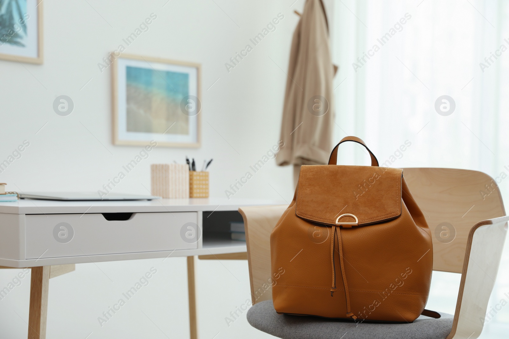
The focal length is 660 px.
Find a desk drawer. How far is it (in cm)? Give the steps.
Pixel: (106, 233)
Opposite edges: (26, 236), (196, 222)
Size in the image = √((196 − 26)² + (236 − 222)²) = 171 px
True size ≈ 36.6 cm
Distance from the camera = focal length × true size / size in the image = 660 × 36.6 / 171 = 141.3 cm
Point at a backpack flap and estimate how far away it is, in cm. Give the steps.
Pixel: (348, 194)
Opposite edges: (297, 195), (400, 194)
Size in the image = √((400 − 297)² + (195 − 194)²) = 103 px
True size ≈ 19.2 cm
Distance from the camera = focal length × true size / size in the image = 660 × 19.2 / 103 = 123.0 cm
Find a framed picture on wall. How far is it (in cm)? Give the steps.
Pixel: (156, 101)
Opposite edges: (112, 58), (199, 142)
Size in the image = √((199 − 112)² + (142 − 58)²) = 121 px
True size ≈ 40.1 cm
Distance from the camera = focal length × true size / size in the image = 660 × 40.1 / 121 = 218.7 cm
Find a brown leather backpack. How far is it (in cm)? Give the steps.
Pixel: (352, 245)
Opposite edges: (314, 166), (391, 321)
Size in the image = √((391 − 314)² + (321 − 166)²) = 173 px
True size ≈ 31.5 cm
Distance from the camera = focal length × true size / size in the image = 660 × 31.5 / 173 = 120.2 cm
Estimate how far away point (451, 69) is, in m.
1.870
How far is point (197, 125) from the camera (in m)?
2.264
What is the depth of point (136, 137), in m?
2.136
